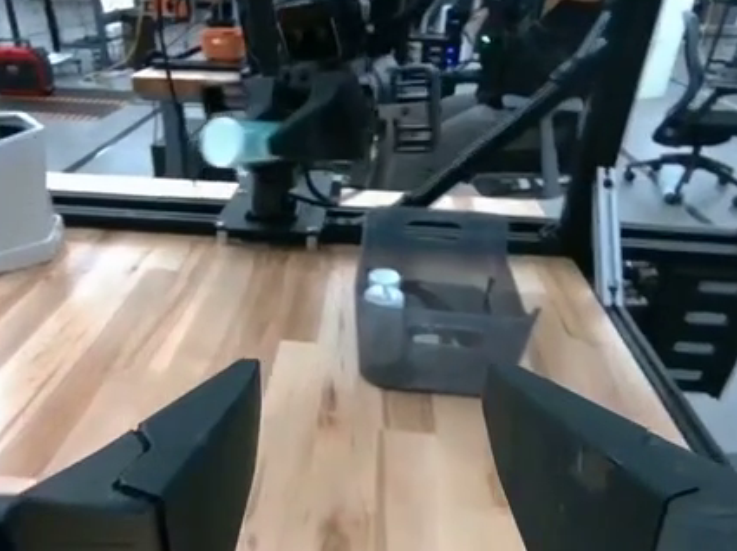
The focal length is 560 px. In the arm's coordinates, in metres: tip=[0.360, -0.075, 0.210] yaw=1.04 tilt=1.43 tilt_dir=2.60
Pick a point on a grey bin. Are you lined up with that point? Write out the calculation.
Grey bin: at (441, 321)
Going straight down, the gripper lands: below the image
Offset right in the image ≈ 0.074 m
Offset up in the image ≈ 0.266 m
Image right, in the arm's axes = (cos(yaw), sin(yaw)) = (cos(1.04), sin(1.04)) = (0.506, 0.862)
Image up, in the arm's axes = (-sin(yaw), cos(yaw)) = (-0.862, 0.506)
Move = offset right × image right + offset up × image up = 0.074 × (0.506, 0.862) + 0.266 × (-0.862, 0.506) = (-0.192, 0.198) m
Target = tip + move = (0.360, -0.075) + (-0.192, 0.198) = (0.168, 0.123) m
Length of the move = √((-0.192)² + 0.198²) = 0.276 m
Lined up (within 0.02 m)? 0.276 ≥ 0.02, so no
